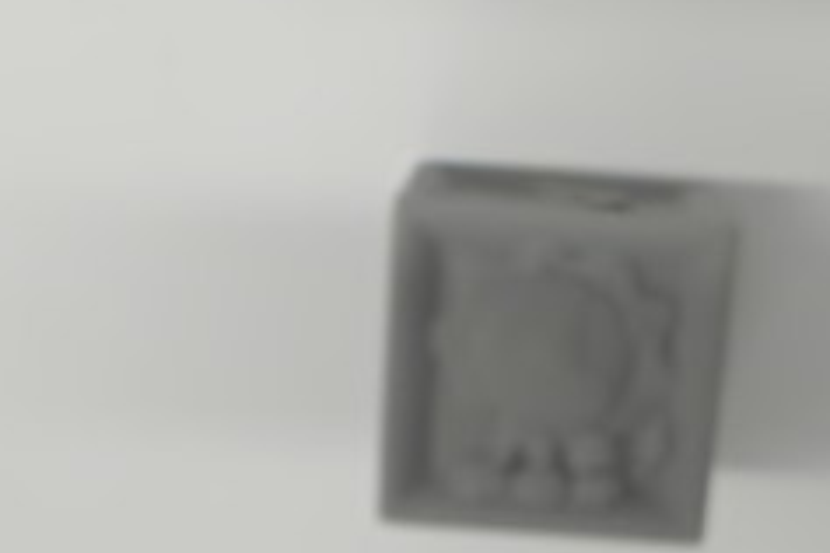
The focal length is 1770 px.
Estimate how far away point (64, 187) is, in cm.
32.8
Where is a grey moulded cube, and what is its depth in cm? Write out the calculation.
Position in the image: (562, 299)
Opposite edges: (391, 340), (723, 363)
Apparent size = √((723 - 391)² + (363 - 340)²) = 333 px
True size ≈ 5.3 cm
Distance = focal length · true size / apparent size = 1770 · 5.3 / 333 = 28.2 cm
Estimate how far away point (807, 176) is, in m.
0.325
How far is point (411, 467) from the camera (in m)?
0.287
